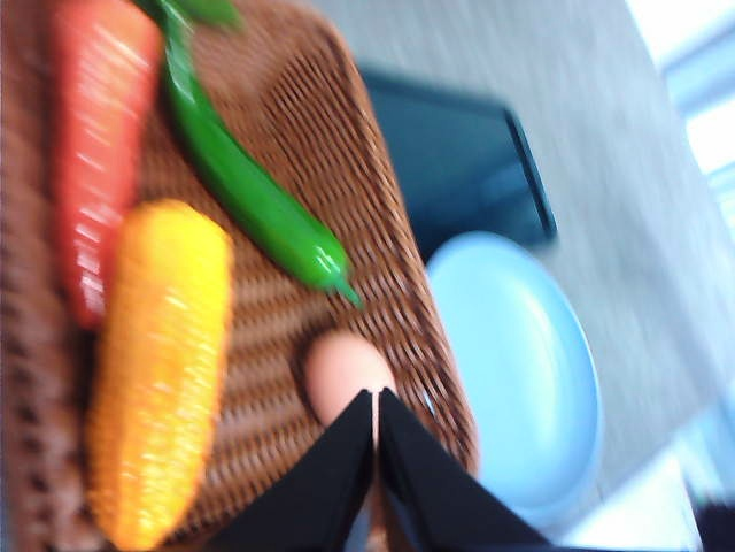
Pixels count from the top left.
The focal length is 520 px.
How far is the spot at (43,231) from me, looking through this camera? 8.1in
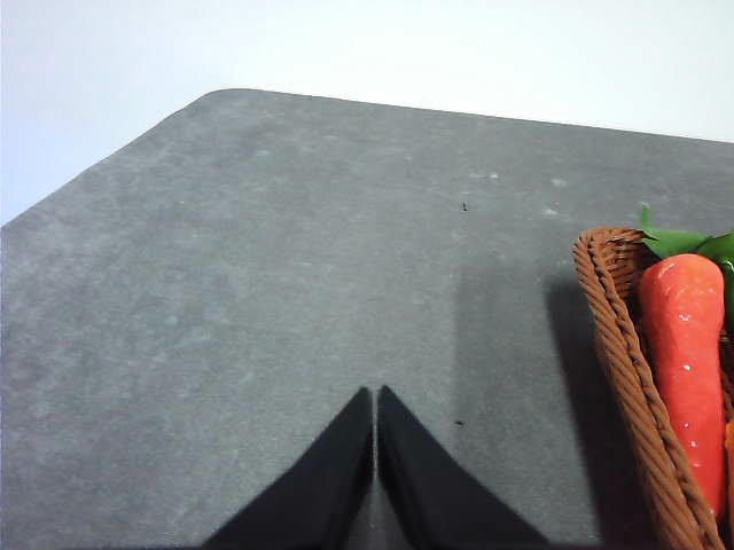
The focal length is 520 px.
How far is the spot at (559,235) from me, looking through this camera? 17.7in
